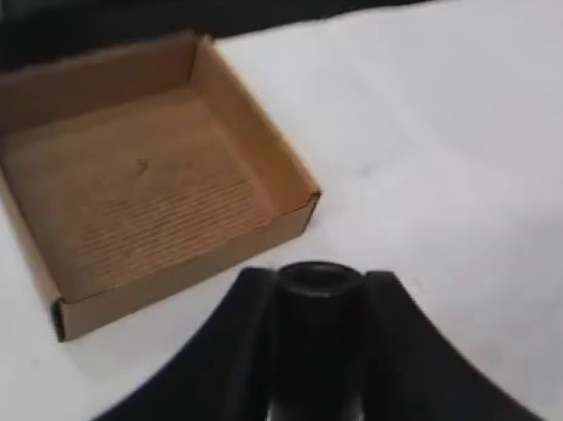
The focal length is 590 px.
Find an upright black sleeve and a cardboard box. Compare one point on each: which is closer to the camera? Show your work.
Upright black sleeve: at (313, 366), depth ≈ 10.7 cm
Cardboard box: at (184, 275), depth ≈ 32.8 cm
Comparison: 10.7 < 32.8
Closer to the camera: upright black sleeve
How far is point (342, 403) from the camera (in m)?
0.109
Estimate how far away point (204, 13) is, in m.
0.516
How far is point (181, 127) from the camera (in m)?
0.420
